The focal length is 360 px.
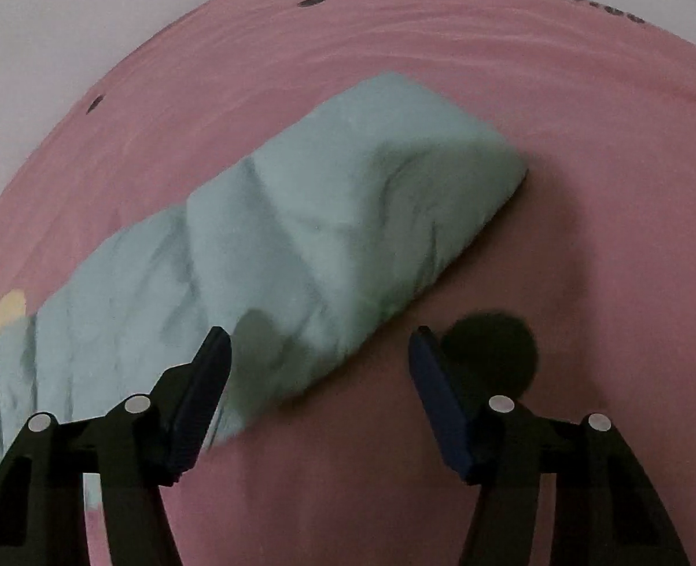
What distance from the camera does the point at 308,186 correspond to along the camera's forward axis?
142mm

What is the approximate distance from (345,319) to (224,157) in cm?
13.0

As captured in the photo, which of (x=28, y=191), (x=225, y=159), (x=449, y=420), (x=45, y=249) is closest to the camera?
(x=449, y=420)

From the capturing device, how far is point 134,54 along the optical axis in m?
0.405

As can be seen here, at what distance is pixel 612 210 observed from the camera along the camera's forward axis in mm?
107

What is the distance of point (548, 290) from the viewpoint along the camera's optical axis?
0.341 feet

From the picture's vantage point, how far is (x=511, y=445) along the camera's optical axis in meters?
0.064

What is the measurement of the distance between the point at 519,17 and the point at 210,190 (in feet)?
0.776

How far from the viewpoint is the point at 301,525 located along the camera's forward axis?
93 millimetres

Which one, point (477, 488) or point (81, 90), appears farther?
point (81, 90)

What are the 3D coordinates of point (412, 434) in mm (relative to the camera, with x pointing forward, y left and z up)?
(99, -19, -45)

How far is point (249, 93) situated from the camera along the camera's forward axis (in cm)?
21.7

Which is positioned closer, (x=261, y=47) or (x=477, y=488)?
(x=477, y=488)

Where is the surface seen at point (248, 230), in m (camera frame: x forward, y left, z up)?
(0.141, 0.040, 0.021)

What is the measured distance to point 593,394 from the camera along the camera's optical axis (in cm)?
8.5

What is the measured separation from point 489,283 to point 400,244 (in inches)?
1.27

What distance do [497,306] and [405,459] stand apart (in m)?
0.054

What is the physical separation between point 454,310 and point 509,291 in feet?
0.063

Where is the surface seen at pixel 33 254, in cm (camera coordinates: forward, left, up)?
(22.7, 27.6, 1.7)

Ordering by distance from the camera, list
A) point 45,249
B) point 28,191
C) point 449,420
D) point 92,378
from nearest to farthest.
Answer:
point 449,420 → point 92,378 → point 45,249 → point 28,191

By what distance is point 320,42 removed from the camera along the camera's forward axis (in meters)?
0.225

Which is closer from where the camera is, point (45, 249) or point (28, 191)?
point (45, 249)

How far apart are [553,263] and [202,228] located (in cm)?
14.2
